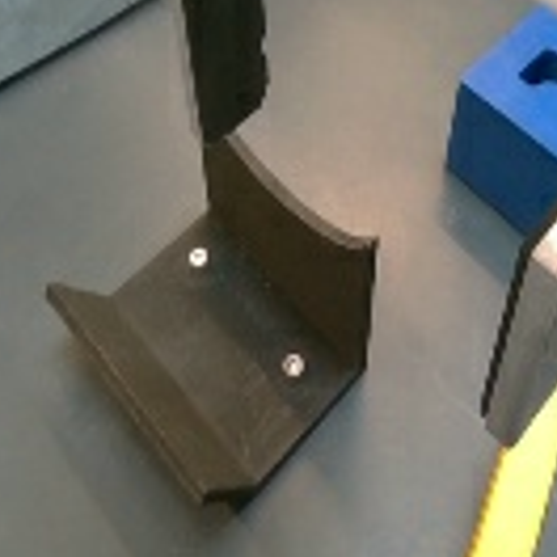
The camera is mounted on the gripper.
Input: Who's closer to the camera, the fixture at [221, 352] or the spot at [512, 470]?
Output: spot at [512, 470]
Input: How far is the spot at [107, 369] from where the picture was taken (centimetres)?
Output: 30.2
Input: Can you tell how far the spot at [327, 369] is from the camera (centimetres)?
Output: 33.4
